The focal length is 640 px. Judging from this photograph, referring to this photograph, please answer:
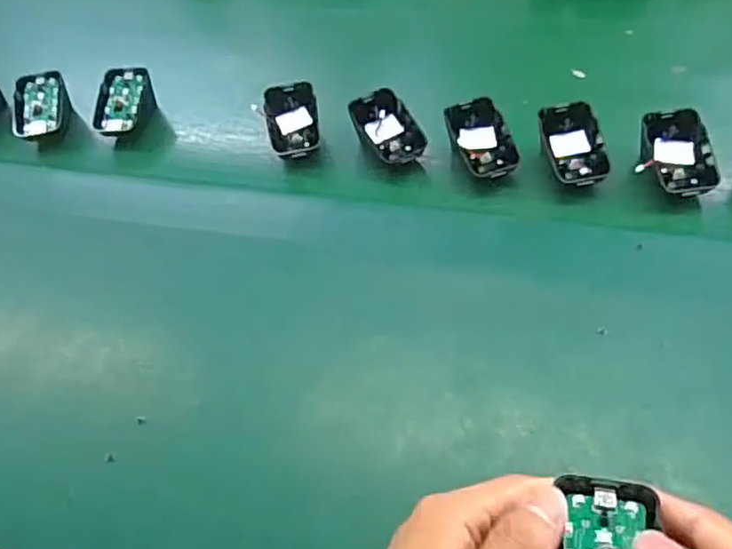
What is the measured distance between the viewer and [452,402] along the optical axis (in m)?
0.397

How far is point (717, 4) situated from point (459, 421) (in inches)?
25.07

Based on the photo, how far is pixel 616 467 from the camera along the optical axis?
35.9cm

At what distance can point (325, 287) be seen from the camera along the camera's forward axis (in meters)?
0.461

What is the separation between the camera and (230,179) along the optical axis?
22.21 inches

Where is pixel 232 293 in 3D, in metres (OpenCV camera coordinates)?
(-0.095, 0.013, 0.465)

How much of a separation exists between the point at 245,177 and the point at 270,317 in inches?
6.55

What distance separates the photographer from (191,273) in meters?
0.485

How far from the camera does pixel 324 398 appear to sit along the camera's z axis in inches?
16.36

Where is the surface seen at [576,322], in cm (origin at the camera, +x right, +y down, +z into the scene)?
(13.6, 3.1, 41.2)

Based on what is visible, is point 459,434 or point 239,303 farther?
point 239,303

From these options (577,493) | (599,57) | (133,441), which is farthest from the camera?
(599,57)

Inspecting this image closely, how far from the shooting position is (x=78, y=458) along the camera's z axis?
40.6 centimetres

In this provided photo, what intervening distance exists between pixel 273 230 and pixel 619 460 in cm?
29.2

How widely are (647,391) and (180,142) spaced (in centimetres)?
44.5

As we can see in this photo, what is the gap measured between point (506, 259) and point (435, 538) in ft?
0.777

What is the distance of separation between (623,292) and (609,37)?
17.10 inches

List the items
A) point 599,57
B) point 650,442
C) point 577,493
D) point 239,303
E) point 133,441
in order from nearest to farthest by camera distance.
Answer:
point 577,493 < point 650,442 < point 133,441 < point 239,303 < point 599,57

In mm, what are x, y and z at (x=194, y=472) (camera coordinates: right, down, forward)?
(-103, 119, 399)

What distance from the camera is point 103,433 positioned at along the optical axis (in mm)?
414

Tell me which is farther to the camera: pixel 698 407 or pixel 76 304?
pixel 76 304

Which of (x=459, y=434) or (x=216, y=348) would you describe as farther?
(x=216, y=348)

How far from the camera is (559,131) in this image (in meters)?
0.492
